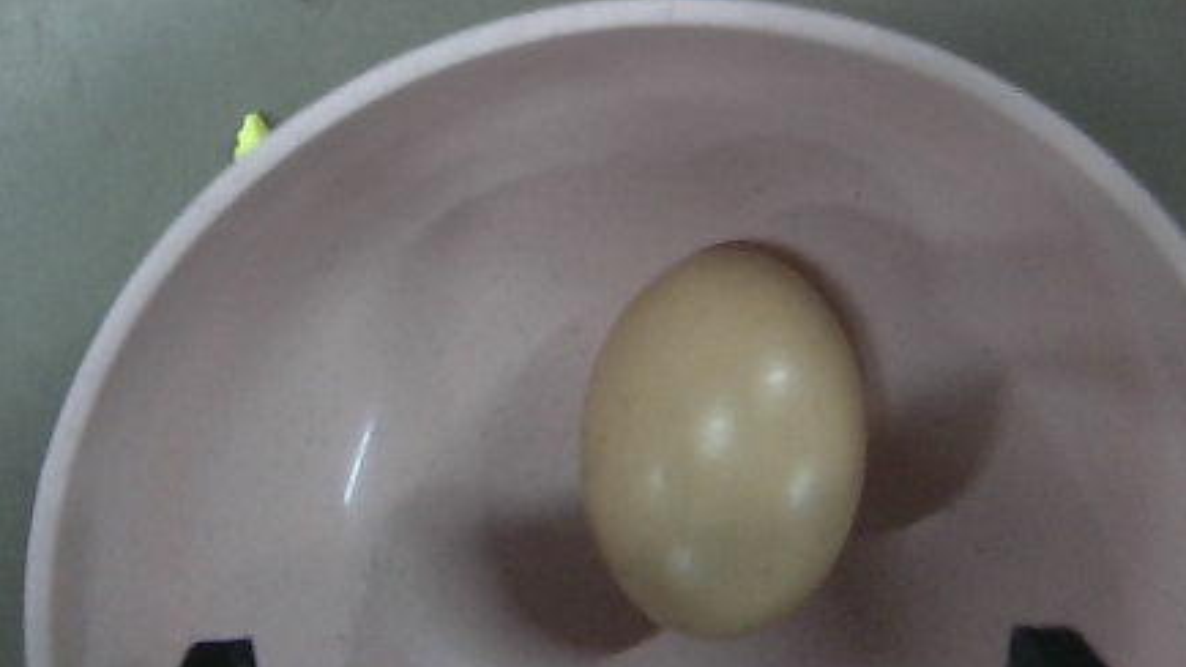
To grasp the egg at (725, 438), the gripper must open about 0.041m.
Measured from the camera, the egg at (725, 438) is 0.174m away.
